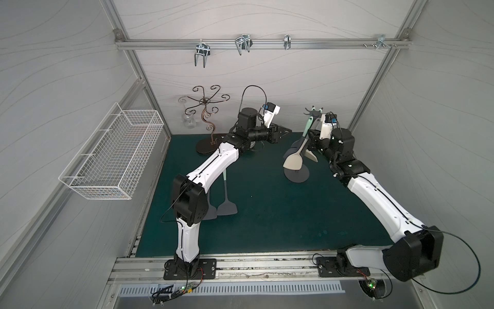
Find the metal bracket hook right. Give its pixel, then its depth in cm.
(381, 39), 78.0 cm
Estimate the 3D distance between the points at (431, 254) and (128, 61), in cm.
124.1
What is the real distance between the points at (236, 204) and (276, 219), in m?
0.20
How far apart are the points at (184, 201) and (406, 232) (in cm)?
54.3
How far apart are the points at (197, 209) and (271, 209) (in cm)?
49.7
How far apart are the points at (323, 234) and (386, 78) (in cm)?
82.0
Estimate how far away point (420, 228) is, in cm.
42.1
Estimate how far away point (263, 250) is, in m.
0.79
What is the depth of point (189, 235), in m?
0.57
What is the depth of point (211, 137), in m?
1.14
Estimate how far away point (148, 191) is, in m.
1.02
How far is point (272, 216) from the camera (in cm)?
89.3
